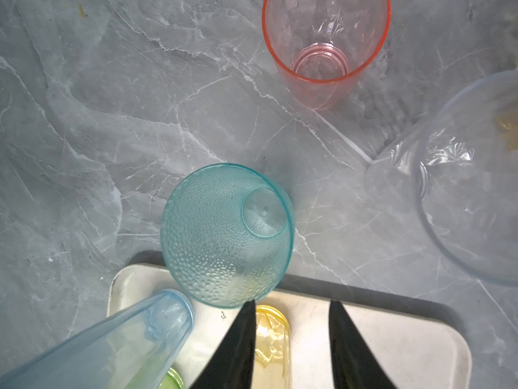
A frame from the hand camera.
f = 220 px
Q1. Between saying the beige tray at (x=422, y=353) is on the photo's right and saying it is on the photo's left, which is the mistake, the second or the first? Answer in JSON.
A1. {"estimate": "the second"}

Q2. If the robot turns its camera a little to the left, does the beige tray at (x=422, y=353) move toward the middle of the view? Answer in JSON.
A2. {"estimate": "no"}

